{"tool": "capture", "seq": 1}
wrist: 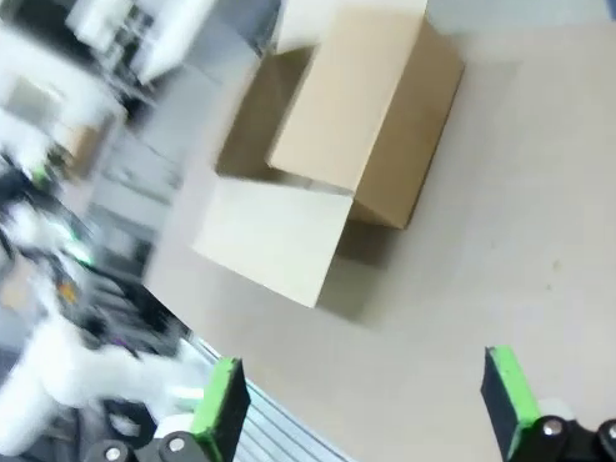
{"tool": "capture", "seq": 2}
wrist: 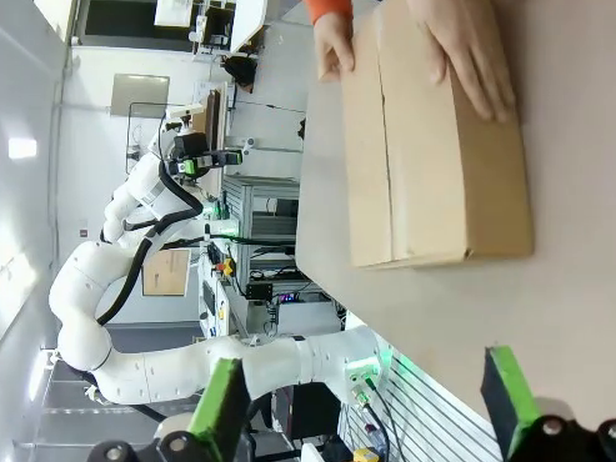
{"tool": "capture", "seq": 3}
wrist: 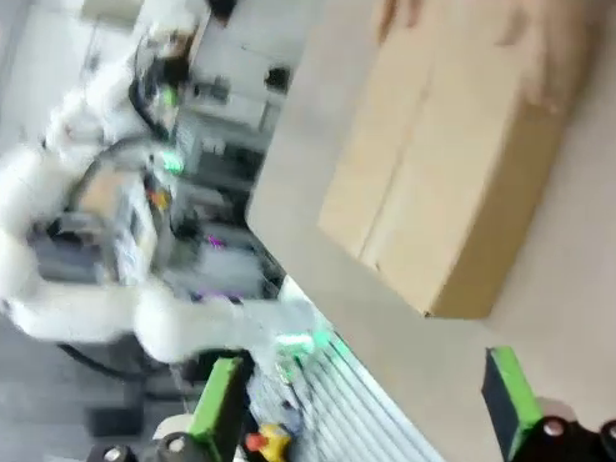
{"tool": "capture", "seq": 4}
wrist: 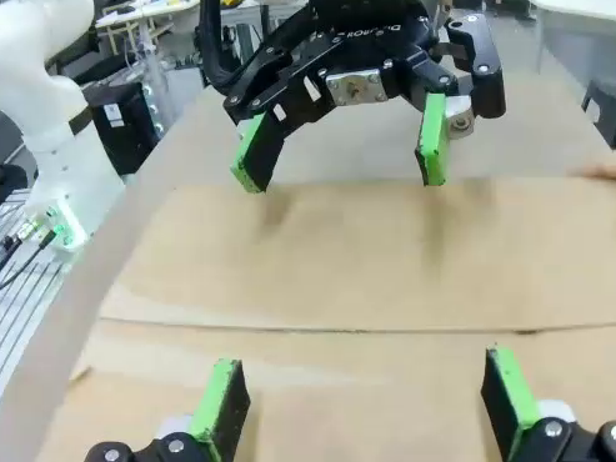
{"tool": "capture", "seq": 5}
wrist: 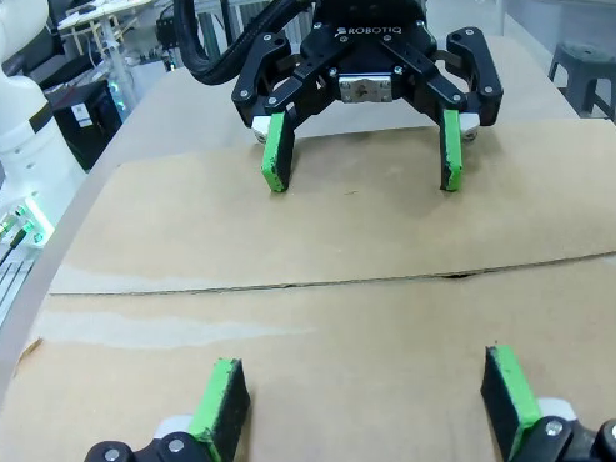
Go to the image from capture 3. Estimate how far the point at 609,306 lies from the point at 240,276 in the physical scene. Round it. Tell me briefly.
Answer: Somewhere around 2.06 m.
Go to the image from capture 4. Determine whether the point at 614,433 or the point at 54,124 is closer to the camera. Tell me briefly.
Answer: The nearer one is the point at 614,433.
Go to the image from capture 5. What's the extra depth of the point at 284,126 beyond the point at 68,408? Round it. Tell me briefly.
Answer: My estimate is 0.11 m.
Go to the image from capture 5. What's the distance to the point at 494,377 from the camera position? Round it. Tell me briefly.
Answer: The point at 494,377 sits about 0.12 m away.
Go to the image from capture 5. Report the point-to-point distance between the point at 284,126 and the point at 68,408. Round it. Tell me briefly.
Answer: Around 0.18 m.
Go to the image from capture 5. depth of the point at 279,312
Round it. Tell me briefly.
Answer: Estimated at 0.17 m.
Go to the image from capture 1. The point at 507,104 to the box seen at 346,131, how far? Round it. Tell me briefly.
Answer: It comes to 0.20 m.
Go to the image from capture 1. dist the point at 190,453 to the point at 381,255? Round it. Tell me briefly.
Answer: approx 0.53 m
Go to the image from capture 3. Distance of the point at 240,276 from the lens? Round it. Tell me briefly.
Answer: I'd estimate 2.33 m.
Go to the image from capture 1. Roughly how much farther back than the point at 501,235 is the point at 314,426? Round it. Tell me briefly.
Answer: 0.15 m more distance.
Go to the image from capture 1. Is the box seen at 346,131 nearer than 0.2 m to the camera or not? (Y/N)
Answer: N
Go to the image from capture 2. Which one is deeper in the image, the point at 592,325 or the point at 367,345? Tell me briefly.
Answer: That's the point at 367,345.
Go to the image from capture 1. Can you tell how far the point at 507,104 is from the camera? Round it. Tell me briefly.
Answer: Around 0.51 m.
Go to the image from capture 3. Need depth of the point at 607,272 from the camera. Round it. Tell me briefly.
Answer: The point at 607,272 sits about 0.38 m away.
